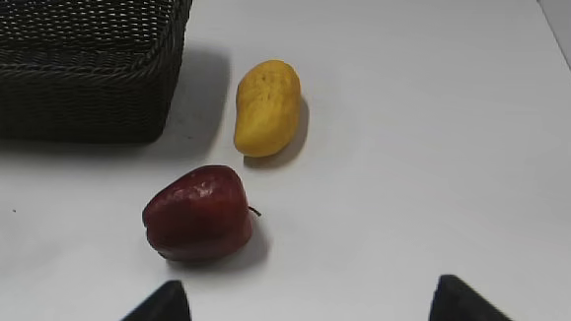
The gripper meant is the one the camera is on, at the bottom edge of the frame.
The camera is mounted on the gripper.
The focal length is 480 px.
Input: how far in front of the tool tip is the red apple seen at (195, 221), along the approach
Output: It's 21.9 cm.
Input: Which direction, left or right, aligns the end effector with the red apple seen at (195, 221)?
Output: For the red apple seen at (195, 221), it's left.
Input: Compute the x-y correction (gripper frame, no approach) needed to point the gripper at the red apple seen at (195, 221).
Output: The gripper should go 8.1 cm left and 7.3 cm down.
